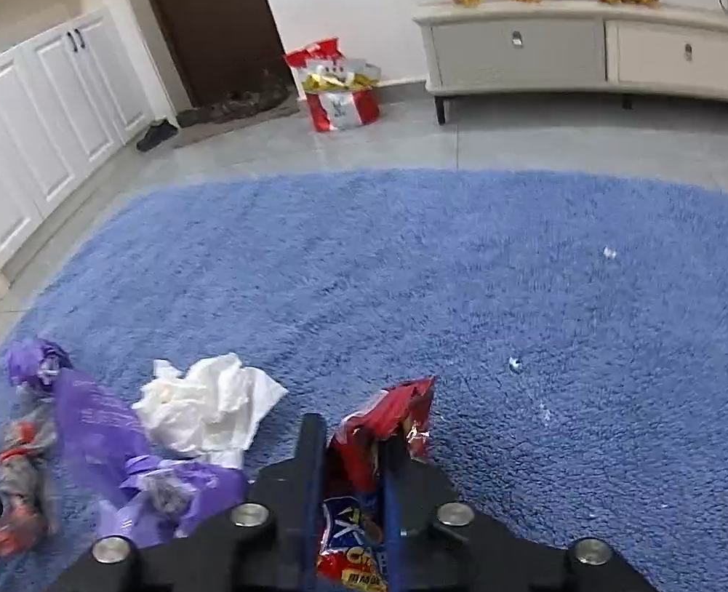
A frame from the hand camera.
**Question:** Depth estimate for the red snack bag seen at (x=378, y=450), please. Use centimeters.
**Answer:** It's about 10.6 centimetres away.

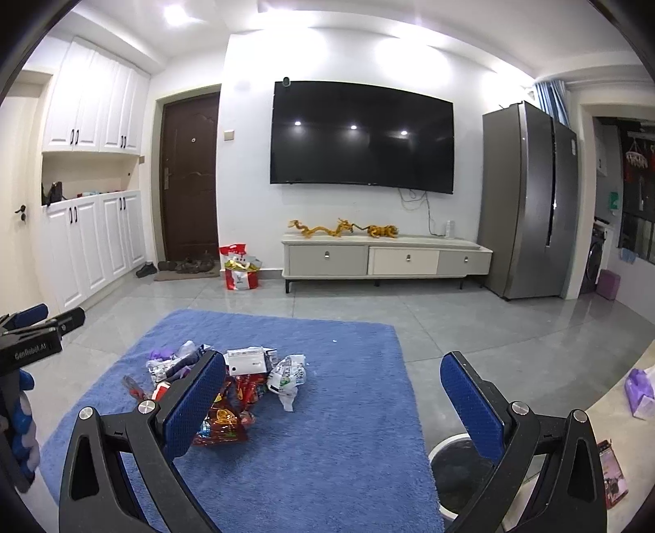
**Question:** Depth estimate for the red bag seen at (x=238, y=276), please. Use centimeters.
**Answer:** It's about 191.1 centimetres away.

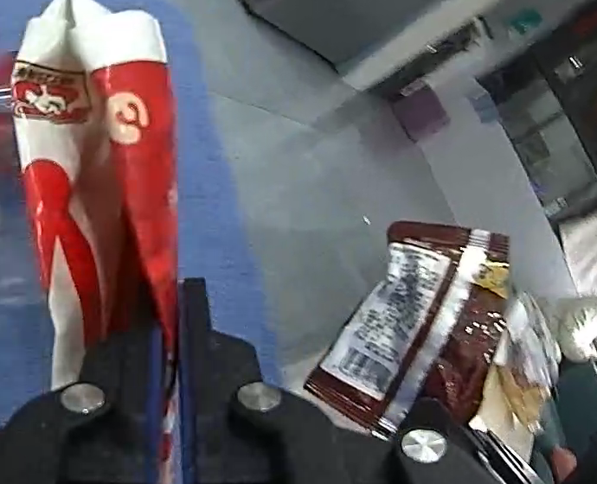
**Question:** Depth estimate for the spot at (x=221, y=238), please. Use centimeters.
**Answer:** It's about 38.5 centimetres away.

